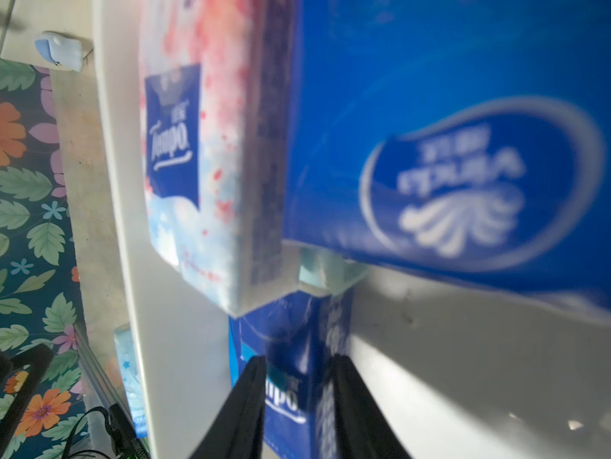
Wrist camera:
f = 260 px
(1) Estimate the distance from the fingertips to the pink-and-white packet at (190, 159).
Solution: About 7.8 centimeters.
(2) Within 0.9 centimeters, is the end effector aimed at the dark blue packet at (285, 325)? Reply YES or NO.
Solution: NO.
